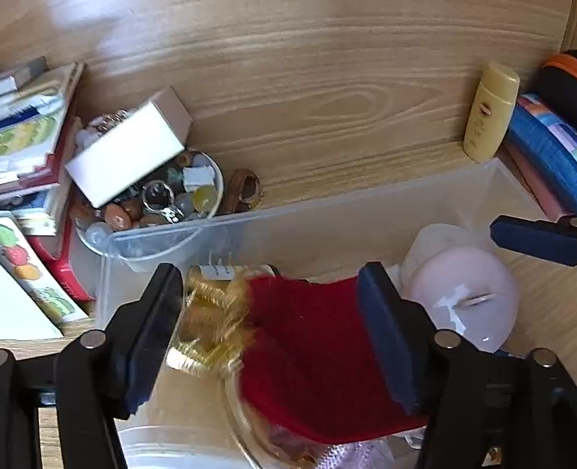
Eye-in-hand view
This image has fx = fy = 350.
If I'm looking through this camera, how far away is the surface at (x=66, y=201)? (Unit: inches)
7.3 in
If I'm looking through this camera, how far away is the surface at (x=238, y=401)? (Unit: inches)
4.6 in
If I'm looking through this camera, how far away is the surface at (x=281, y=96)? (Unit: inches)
10.4 in
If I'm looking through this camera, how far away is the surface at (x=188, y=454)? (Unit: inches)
3.6 in
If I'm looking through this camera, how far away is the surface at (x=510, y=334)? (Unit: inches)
8.4 in
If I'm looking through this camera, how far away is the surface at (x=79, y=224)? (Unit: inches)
8.0 in
